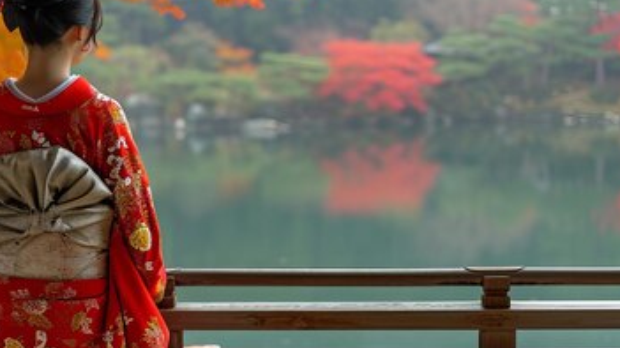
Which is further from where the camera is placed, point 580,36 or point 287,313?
point 580,36

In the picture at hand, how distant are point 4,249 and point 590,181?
11.8 metres

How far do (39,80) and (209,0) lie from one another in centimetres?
1102

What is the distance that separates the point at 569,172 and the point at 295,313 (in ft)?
36.9

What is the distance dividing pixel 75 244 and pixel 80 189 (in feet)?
0.51

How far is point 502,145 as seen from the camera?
573 inches

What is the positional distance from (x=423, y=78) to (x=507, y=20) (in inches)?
48.5

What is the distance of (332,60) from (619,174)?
353 centimetres

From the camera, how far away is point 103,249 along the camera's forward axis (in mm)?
3434

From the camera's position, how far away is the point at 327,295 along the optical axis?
13571mm

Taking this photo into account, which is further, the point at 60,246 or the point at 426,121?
the point at 426,121

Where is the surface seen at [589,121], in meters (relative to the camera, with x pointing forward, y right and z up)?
(14.31, 3.18, 0.60)

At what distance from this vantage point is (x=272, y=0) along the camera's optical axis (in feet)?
46.8

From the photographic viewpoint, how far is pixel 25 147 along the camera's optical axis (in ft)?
11.2

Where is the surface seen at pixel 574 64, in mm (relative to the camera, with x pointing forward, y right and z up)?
(14119, 2983, 1232)

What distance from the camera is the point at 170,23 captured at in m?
14.1

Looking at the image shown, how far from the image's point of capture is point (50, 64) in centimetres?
341

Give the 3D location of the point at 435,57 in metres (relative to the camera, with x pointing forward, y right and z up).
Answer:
(14.57, 1.46, 1.35)

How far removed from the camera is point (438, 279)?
371 cm

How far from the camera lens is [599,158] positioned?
14.3 m
